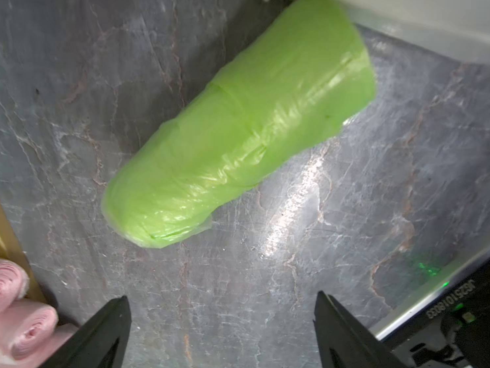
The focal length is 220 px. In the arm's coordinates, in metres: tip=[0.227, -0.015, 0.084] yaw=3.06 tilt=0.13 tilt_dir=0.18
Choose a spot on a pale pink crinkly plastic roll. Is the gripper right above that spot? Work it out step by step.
Pale pink crinkly plastic roll: pixel (3, 340)
Spot straight below the gripper: (234, 207)
Offset right in the picture ≈ -0.198 m
Offset up in the picture ≈ -0.118 m
Picture right, in the arm's axes = (cos(yaw), sin(yaw)) = (cos(3.06), sin(3.06)) = (-0.997, 0.082)
Picture up, in the arm's axes = (-sin(yaw), cos(yaw)) = (-0.082, -0.997)
Move = offset right × picture right + offset up × picture up = -0.198 × (-0.997, 0.082) + (-0.118) × (-0.082, -0.997) = (0.207, 0.101) m
Target = tip + move = (0.227, -0.015) + (0.207, 0.101) = (0.434, 0.086) m
Length of the move = √(0.207² + 0.101²) = 0.230 m
Lined up (within 0.02 m)? 0.230 ≥ 0.02, so no
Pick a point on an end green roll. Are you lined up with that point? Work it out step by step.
End green roll: pixel (279, 100)
Spot straight below the gripper: (234, 207)
Offset right in the picture ≈ 0.018 m
Offset up in the picture ≈ 0.078 m
Picture right, in the arm's axes = (cos(yaw), sin(yaw)) = (cos(3.06), sin(3.06)) = (-0.997, 0.082)
Picture up, in the arm's axes = (-sin(yaw), cos(yaw)) = (-0.082, -0.997)
Move = offset right × picture right + offset up × picture up = 0.018 × (-0.997, 0.082) + 0.078 × (-0.082, -0.997) = (-0.024, -0.076) m
Target = tip + move = (0.227, -0.015) + (-0.024, -0.076) = (0.203, -0.091) m
Length of the move = √((-0.024)² + (-0.076)²) = 0.080 m
Lined up (within 0.02 m)? 0.080 ≥ 0.02, so no
